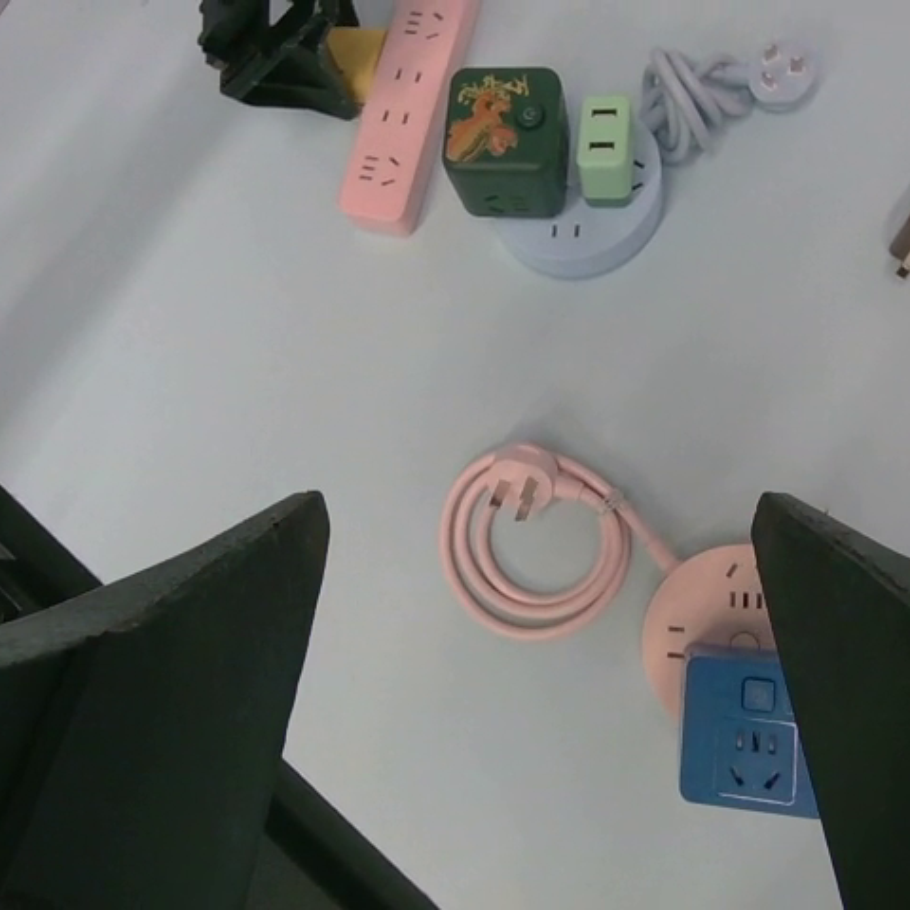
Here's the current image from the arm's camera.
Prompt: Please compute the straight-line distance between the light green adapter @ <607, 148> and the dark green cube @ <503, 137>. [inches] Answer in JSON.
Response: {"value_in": 2.1}

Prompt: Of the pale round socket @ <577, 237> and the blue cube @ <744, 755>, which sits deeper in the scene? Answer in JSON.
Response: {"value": "pale round socket"}

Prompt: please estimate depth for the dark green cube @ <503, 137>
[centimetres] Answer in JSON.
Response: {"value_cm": 36.6}

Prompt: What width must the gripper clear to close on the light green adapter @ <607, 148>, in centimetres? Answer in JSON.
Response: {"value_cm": 2.8}

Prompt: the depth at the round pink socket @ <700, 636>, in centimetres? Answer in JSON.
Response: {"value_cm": 36.6}

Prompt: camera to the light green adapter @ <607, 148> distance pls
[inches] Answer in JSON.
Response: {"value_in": 14.7}

